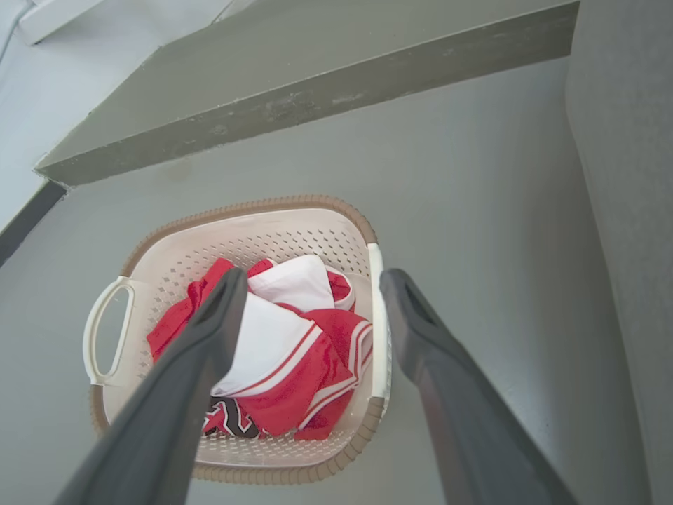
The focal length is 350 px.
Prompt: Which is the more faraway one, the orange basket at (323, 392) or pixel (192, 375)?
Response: I can't find the orange basket in this picture.

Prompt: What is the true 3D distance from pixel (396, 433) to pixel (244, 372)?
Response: 0.164 m

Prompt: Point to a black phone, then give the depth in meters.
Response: This image doesn't seem to have a black phone in it.

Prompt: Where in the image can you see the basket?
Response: (247, 207)

